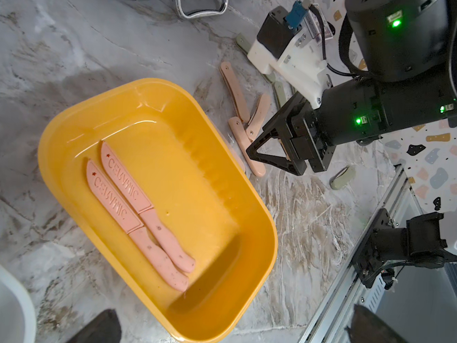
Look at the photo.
[INFO] the salmon-pink knife located at <114, 167> approach depth from the jaw tips: 174 millimetres
[INFO] the yellow tub located at <147, 116> approach depth from the jaw tips: 227 millimetres
[INFO] hand lateral shift for the yellow tub located at <147, 116>: 107 millimetres to the left
